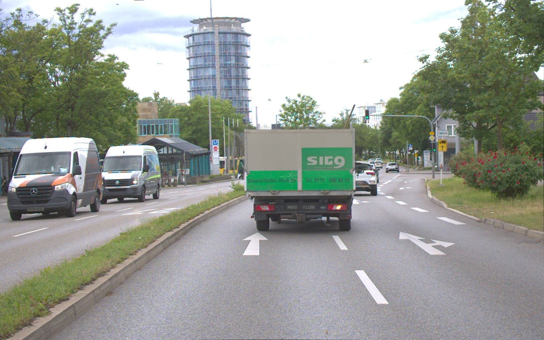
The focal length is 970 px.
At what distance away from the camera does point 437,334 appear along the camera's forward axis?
841cm

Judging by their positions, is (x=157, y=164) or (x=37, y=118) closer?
(x=157, y=164)

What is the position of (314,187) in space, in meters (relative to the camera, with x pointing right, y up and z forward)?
(0.85, -0.41, 18.58)

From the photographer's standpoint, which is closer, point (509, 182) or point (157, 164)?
point (509, 182)

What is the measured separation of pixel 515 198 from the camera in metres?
30.6

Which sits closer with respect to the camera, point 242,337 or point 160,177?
point 242,337

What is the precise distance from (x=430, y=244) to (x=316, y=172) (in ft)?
9.03

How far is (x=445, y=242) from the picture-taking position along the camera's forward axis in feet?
58.2

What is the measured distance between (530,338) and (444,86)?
4108 centimetres

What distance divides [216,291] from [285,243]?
631cm

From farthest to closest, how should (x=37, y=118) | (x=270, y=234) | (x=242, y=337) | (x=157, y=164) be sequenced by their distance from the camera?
(x=37, y=118)
(x=157, y=164)
(x=270, y=234)
(x=242, y=337)

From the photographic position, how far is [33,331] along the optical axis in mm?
7795

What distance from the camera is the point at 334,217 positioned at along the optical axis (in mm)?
19848

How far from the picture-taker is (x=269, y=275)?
12.7 meters

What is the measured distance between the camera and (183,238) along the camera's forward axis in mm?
18120

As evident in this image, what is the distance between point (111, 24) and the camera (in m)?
75.5

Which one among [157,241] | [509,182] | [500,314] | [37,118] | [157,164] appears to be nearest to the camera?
[500,314]

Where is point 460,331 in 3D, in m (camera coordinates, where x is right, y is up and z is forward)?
(1.69, -1.46, 8.65)

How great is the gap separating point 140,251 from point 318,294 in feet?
12.8

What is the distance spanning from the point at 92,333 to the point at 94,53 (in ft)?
220

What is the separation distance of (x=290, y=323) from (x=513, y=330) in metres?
2.01

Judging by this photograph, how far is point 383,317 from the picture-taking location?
9.42m

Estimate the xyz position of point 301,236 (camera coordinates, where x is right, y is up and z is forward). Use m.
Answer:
(0.62, -1.38, 19.27)
